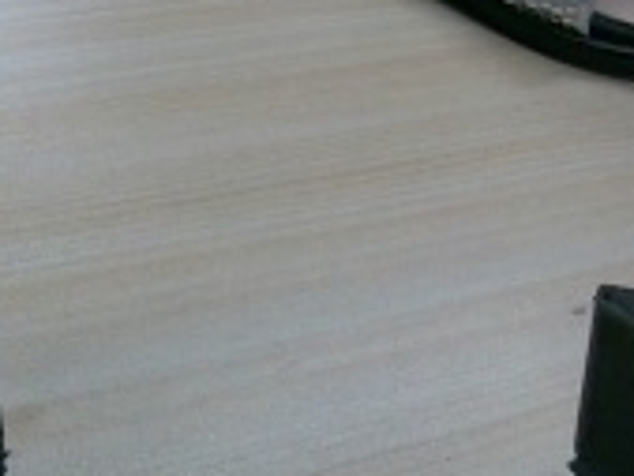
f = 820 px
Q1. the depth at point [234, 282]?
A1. 177 millimeters

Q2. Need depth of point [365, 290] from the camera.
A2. 185 millimeters

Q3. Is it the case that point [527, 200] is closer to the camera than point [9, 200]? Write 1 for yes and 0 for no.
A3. 0

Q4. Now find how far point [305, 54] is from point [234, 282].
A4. 86 millimeters

